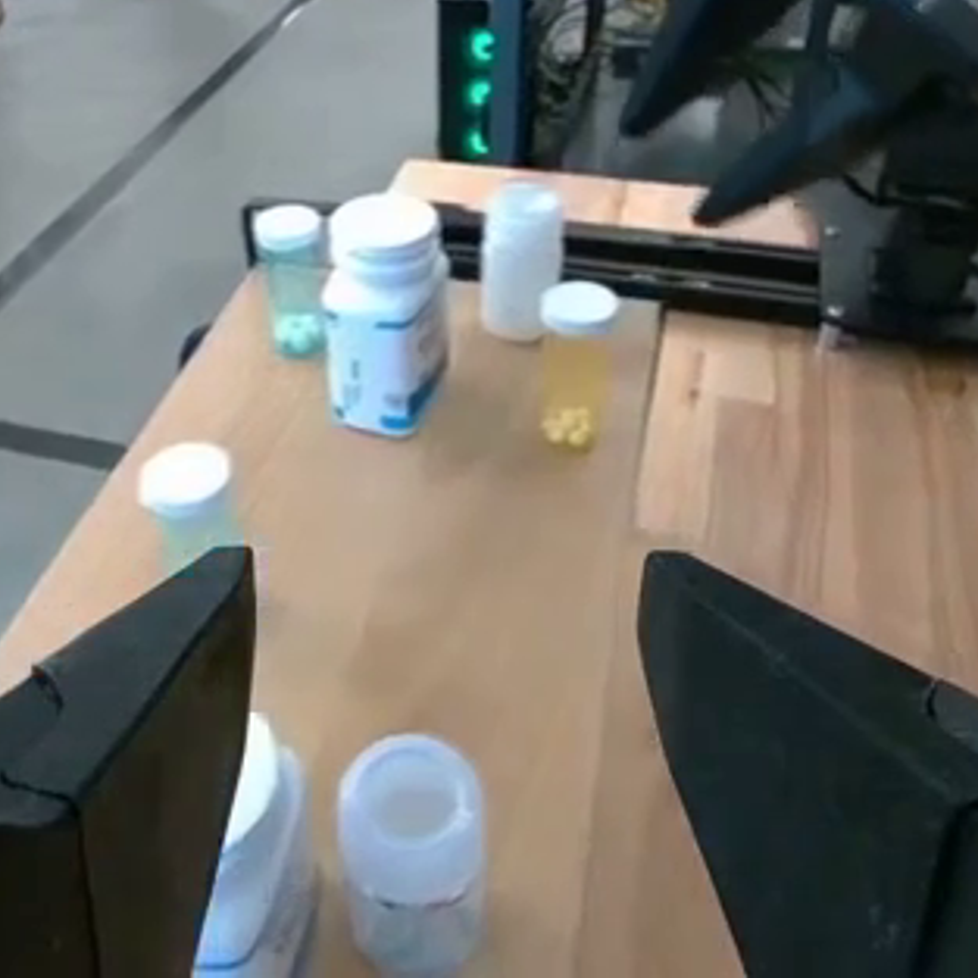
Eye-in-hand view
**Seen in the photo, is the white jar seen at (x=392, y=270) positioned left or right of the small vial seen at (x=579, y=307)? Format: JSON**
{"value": "left"}

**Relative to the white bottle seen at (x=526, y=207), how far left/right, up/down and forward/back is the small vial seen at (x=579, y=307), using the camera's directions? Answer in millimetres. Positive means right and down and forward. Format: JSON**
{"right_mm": 8, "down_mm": 50, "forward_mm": -71}

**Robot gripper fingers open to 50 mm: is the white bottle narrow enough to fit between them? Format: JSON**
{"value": true}

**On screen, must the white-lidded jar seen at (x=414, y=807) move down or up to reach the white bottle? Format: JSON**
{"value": "up"}

